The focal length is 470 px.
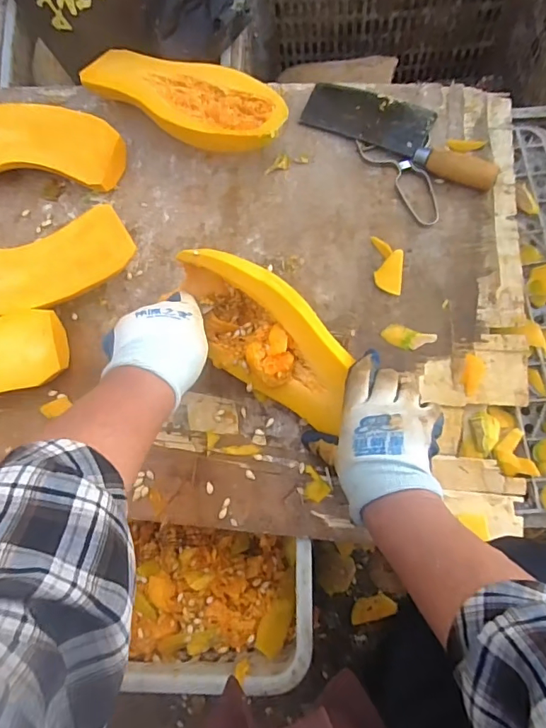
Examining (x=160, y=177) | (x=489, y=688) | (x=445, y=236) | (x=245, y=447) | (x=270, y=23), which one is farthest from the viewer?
(x=270, y=23)

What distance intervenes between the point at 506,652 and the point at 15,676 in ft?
0.816

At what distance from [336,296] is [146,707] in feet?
2.223

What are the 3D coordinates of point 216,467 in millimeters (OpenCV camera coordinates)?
(-62, 113, 510)

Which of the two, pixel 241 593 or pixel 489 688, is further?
pixel 241 593

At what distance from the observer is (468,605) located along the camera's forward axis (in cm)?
30.2

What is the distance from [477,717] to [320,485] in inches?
9.64

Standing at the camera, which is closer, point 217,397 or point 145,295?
point 217,397

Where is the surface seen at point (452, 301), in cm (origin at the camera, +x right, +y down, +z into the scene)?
(21.1, -7.4, 55.0)

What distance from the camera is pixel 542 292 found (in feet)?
1.862

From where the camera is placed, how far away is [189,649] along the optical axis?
20.80 inches

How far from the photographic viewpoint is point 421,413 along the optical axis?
43.2 cm

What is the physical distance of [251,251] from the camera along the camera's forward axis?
59.9 cm

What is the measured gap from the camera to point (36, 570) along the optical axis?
229 mm

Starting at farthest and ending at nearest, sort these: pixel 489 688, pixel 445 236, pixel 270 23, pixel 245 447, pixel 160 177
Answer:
pixel 270 23, pixel 160 177, pixel 445 236, pixel 245 447, pixel 489 688

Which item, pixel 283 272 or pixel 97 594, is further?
pixel 283 272

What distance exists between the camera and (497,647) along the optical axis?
0.266 metres

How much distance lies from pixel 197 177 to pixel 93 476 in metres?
0.476

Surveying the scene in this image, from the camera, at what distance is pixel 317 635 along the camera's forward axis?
721 mm

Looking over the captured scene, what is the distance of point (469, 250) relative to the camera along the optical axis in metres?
0.565

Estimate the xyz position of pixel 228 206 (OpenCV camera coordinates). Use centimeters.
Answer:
(-6.0, -21.0, 62.4)

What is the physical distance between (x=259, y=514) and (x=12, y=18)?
0.929 meters

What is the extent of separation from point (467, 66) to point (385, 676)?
1108 millimetres
